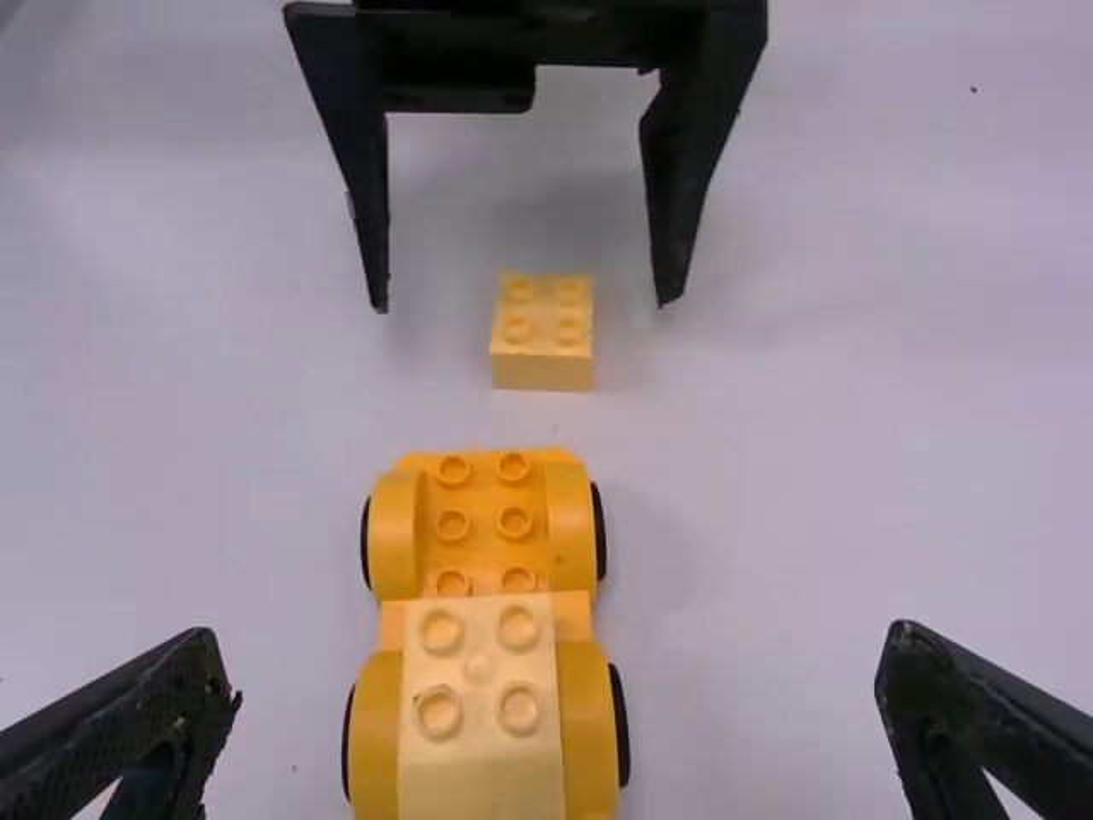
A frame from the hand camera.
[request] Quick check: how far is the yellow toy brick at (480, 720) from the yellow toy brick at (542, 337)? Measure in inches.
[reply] 4.6
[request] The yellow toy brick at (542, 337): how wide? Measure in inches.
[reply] 1.2
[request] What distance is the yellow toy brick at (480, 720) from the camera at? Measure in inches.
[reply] 5.1
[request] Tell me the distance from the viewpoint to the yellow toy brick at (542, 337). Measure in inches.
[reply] 8.2
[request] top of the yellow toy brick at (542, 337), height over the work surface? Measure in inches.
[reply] 0.9
